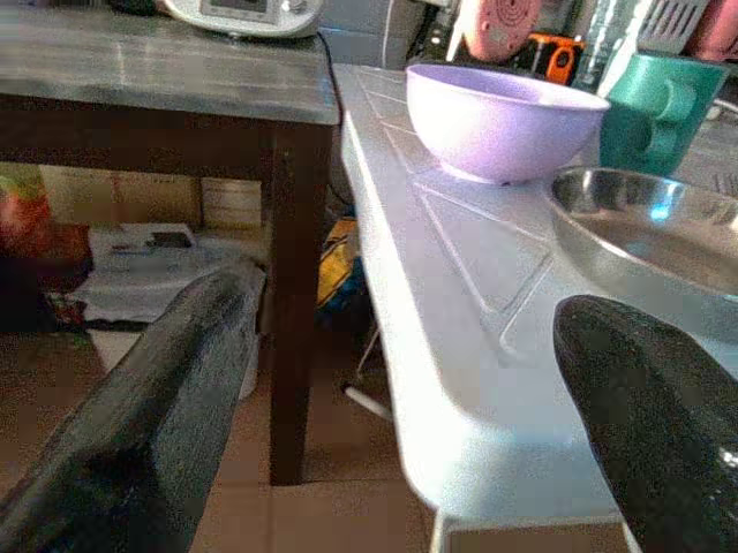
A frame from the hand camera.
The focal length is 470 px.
Pick the farther one: the bowl at (502, 115) or pixel (283, 365).
=> pixel (283, 365)
How much distance lies between the bowl at (502, 115) and pixel (526, 135), point to point? [centimetres] Number only.
=> 2.0
hey which is further back, pixel (650, 381) or pixel (526, 135)
=> pixel (526, 135)
How far does pixel (516, 440) lie from the point of view of this shot? [centimetres] Number only.
=> 14.6
For my depth test, please say which of pixel (431, 286) and pixel (603, 42) is the farther object.
=> pixel (603, 42)
depth from camera for pixel (414, 324)
[centimetres] Number only.
=> 19.1
